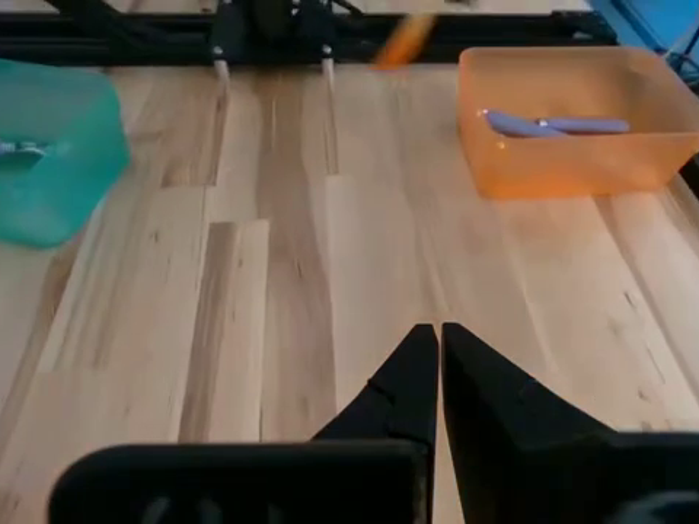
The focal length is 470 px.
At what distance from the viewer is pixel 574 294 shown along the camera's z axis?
1.058 ft

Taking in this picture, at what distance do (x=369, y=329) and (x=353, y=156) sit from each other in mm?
173

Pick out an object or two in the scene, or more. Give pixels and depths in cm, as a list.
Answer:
- orange tray (583, 120): 43.1 cm

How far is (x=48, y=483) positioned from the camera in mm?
259

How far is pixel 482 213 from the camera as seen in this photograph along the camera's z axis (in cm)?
37.3

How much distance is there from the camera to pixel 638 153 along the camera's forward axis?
34.3cm

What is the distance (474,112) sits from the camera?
1.204 feet

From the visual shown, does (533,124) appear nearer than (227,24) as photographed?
Yes

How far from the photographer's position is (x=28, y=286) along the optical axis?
336mm

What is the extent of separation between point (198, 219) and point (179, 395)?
141 millimetres

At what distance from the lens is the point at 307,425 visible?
0.896 feet

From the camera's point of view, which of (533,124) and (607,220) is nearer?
(607,220)

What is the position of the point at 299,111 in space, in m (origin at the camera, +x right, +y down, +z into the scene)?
(-0.047, -0.144, 0.457)

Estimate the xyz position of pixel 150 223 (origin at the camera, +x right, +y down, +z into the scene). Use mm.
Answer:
(-148, -29, 370)

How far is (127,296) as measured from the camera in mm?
330

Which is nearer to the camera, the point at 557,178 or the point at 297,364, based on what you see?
the point at 297,364

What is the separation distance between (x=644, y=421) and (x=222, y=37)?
19.42 inches

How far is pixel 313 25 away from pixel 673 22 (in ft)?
8.974
